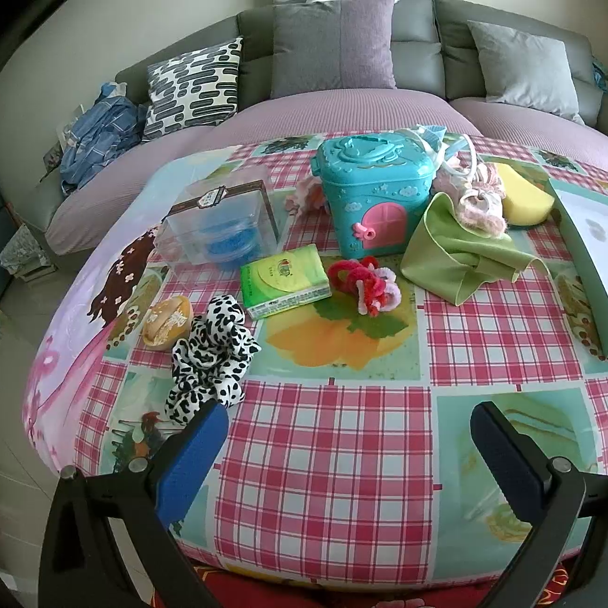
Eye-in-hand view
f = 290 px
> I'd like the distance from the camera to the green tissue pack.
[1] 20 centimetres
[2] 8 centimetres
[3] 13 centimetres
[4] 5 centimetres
[1] 20 centimetres
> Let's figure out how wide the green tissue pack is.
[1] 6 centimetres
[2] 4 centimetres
[1] 6 centimetres
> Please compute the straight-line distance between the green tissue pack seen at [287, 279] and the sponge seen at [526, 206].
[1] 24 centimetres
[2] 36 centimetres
[1] 24 centimetres
